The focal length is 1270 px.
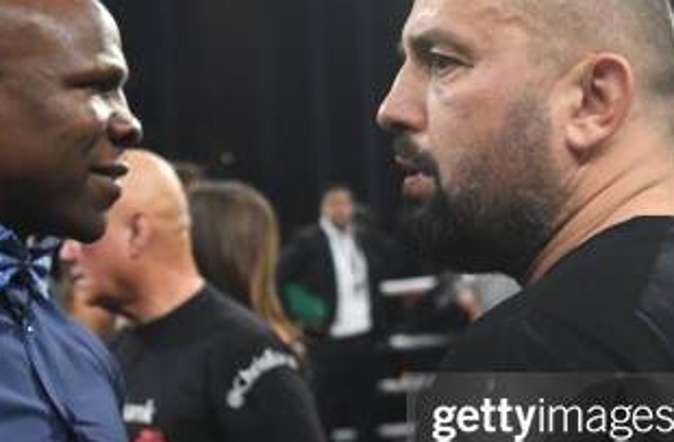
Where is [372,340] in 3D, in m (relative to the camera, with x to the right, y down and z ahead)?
(0.21, 0.70, 7.42)

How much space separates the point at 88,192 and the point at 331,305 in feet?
18.8

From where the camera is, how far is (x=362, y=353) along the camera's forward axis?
7355 mm

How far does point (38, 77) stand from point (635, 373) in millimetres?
818

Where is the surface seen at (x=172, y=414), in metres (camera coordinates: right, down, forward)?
(-0.30, 0.35, 2.29)

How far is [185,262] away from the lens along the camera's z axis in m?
2.50

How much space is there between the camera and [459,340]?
110 centimetres

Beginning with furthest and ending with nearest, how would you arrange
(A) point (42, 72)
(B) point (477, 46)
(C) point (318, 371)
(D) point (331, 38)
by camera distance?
(D) point (331, 38)
(C) point (318, 371)
(A) point (42, 72)
(B) point (477, 46)

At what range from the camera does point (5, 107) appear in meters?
1.47

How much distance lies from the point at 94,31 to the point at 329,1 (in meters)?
11.2

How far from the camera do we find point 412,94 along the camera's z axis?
127 cm

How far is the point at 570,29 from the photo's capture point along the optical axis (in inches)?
47.0

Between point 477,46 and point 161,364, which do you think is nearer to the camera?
point 477,46

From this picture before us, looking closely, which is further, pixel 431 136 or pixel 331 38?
pixel 331 38

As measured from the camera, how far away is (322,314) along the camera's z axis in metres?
7.23

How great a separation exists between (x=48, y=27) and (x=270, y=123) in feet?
42.4

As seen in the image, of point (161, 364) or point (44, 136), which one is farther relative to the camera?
point (161, 364)

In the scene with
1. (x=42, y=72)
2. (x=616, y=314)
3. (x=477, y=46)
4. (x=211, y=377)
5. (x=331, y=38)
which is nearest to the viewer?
(x=616, y=314)

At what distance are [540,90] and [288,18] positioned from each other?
42.7 feet

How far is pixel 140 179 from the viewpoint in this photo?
256cm

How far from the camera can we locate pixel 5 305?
4.96ft

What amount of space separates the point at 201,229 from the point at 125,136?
143 cm

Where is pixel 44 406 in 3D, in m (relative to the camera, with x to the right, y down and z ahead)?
(-0.34, 0.21, 1.45)
